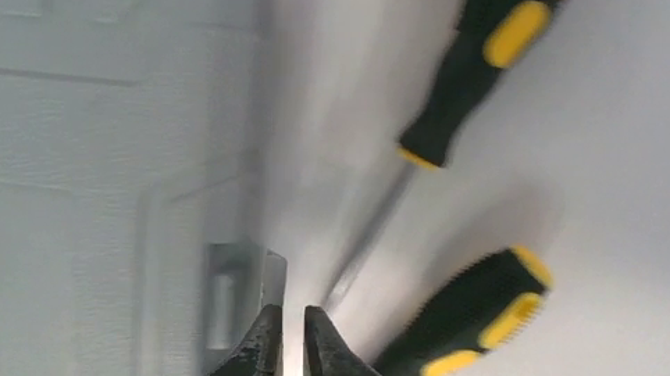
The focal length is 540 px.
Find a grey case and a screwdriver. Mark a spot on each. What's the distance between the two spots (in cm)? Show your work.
Grey case: pixel (54, 77), depth ≈ 14.1 cm
Screwdriver: pixel (481, 308), depth ≈ 16.7 cm
Gap across the image ≈ 13.6 cm
Depth gap = 16.7 - 14.1 = 2.6 cm
Total distance = sqrt(gap across the image^2 + depth gap^2) = sqrt(13.6^2 + 2.6^2) = 13.8 cm
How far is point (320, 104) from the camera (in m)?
0.178
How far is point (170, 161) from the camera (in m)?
0.142
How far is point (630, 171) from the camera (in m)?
0.172
